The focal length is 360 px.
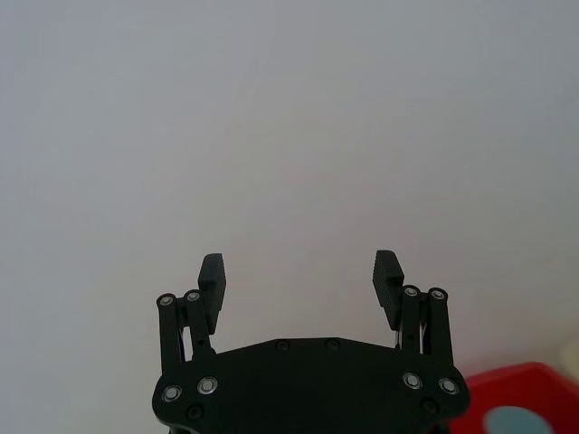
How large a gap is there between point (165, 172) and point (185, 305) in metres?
0.209

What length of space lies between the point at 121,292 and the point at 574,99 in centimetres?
52.2

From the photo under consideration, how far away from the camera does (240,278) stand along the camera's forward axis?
0.366 meters

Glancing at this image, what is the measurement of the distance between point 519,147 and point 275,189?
0.279 m

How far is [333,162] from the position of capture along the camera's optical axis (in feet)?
1.179

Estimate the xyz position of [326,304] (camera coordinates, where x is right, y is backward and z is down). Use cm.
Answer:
(4.1, -38.9, 9.4)

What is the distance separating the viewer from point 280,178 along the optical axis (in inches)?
13.86

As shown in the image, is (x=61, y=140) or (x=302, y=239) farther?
(x=302, y=239)

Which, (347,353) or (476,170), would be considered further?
(476,170)

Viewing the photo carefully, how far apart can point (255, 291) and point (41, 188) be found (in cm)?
22.0

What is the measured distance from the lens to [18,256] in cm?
32.1

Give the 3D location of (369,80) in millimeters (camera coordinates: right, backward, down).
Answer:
(79, -347, -135)

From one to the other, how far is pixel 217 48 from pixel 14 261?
26.7 cm

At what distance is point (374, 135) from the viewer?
1.188ft

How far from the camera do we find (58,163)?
31.0 cm

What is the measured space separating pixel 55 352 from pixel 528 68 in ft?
1.845

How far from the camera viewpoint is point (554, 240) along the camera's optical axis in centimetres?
43.0

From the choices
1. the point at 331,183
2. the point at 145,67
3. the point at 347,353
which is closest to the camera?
the point at 347,353

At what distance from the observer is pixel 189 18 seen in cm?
30.2

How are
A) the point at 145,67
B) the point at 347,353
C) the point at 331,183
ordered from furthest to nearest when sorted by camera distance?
the point at 331,183 → the point at 145,67 → the point at 347,353

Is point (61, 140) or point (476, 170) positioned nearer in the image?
point (61, 140)

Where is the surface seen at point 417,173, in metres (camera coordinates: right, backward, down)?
(0.138, -0.381, -0.049)

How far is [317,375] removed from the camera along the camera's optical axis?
0.110m
